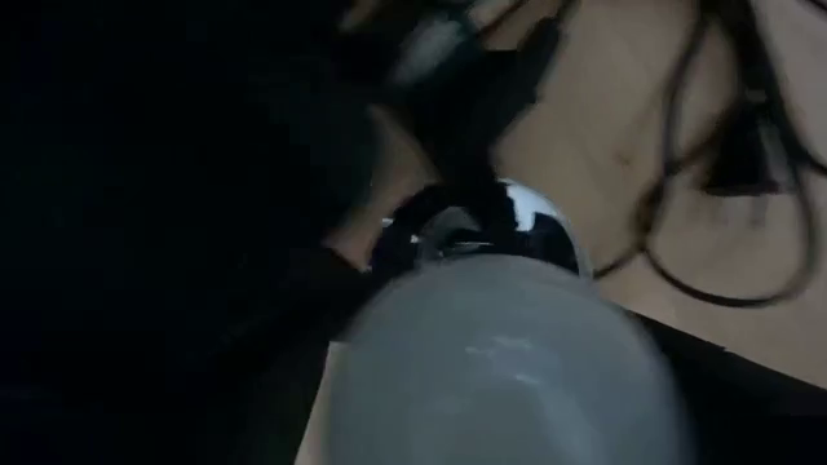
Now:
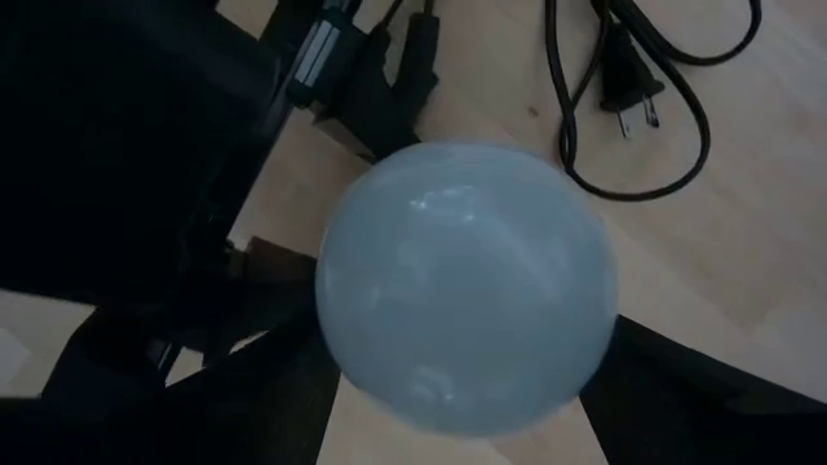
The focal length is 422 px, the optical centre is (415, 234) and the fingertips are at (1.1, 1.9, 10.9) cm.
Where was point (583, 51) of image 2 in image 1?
[703, 117]
